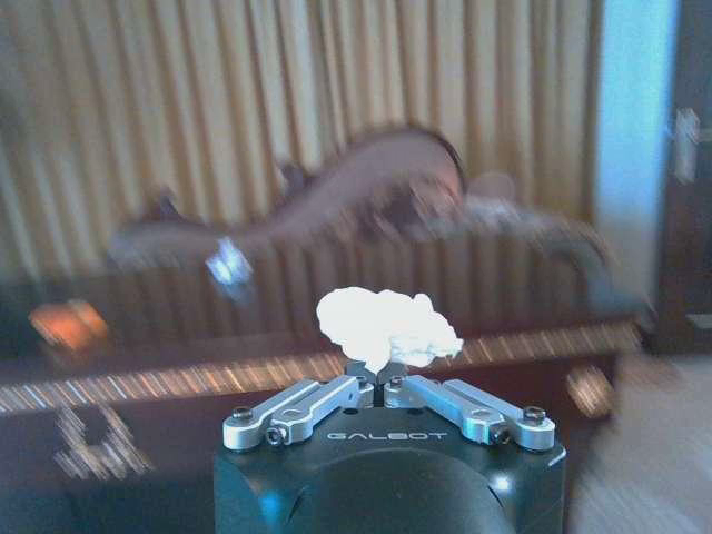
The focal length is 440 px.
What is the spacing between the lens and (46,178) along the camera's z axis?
94.81 inches

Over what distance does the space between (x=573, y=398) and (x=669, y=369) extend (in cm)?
166.3

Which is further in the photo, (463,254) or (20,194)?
(20,194)

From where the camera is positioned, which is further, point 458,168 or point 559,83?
point 559,83

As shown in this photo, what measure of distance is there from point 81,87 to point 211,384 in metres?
2.512

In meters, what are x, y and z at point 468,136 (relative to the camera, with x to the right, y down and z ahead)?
(0.670, -0.759, 2.486)

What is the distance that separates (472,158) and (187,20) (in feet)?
5.592

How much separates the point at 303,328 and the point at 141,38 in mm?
2421

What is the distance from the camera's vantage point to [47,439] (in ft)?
1.512

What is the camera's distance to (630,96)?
1.855 m

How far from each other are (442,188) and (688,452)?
1.186 metres

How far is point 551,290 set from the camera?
52.3 cm

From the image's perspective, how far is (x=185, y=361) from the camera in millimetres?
445

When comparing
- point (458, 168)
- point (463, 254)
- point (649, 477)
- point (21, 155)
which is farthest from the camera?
point (21, 155)

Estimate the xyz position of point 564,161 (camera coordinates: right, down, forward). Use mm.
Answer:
(1255, -632, 2555)

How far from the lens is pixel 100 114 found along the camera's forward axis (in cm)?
234.5

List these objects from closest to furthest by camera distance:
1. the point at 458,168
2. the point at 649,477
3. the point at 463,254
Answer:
1. the point at 463,254
2. the point at 649,477
3. the point at 458,168

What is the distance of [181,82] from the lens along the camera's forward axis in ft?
7.628

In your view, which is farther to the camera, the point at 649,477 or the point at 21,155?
the point at 21,155

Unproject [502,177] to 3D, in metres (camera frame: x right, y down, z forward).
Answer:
(0.884, -0.538, 2.553)

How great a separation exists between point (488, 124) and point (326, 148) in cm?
93.5

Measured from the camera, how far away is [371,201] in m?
1.741

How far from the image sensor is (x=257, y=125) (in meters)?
2.395
